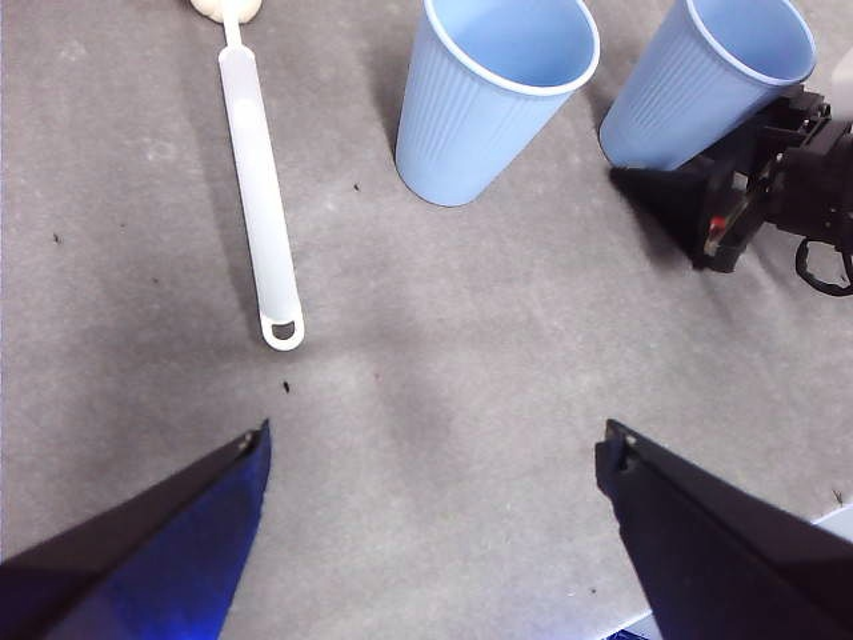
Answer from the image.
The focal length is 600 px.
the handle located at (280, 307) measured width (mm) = 18
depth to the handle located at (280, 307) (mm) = 287
